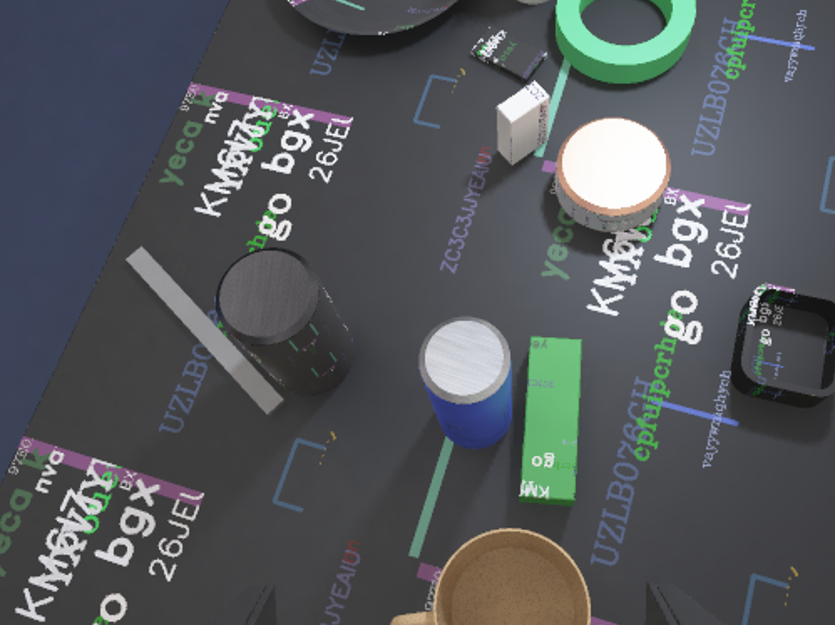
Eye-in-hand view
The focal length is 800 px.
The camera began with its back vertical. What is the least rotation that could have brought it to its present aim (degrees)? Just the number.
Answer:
67
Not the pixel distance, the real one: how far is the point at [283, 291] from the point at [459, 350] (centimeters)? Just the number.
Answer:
11.9
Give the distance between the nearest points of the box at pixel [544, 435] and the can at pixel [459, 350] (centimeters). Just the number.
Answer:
1.0
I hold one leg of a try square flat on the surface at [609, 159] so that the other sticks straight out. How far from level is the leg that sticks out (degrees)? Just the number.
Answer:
90
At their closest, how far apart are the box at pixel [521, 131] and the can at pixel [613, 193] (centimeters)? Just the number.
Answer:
2.2
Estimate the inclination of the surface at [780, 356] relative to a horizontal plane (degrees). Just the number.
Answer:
0
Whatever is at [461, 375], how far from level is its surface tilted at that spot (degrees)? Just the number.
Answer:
0
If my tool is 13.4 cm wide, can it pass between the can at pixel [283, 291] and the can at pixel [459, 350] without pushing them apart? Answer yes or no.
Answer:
No.
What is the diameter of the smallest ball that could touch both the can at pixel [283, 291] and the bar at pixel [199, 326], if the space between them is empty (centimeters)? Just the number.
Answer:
0.5
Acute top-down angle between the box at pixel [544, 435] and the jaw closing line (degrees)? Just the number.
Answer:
84
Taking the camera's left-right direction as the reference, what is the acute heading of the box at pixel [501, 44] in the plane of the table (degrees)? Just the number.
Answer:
36
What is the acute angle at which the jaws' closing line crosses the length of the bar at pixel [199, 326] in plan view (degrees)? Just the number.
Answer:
46
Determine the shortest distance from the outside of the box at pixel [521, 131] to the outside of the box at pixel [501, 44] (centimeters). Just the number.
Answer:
4.2
